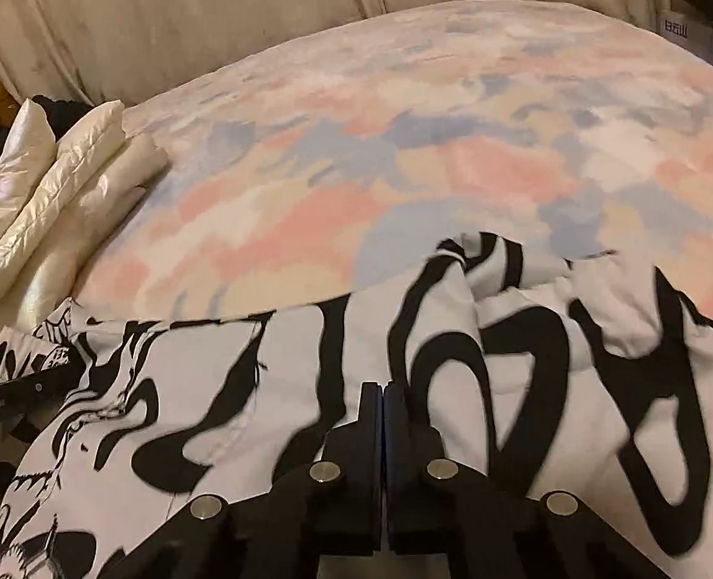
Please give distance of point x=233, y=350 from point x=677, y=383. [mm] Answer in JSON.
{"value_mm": 201}
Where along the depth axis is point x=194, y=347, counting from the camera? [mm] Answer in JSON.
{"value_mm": 191}
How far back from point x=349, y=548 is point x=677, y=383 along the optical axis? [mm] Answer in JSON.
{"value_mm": 45}
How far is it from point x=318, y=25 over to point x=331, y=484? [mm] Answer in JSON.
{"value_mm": 1308}
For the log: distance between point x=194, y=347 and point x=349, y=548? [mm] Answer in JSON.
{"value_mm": 153}
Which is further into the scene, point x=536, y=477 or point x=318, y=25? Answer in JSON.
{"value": "point x=318, y=25"}
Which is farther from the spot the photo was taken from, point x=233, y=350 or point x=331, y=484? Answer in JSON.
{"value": "point x=233, y=350"}
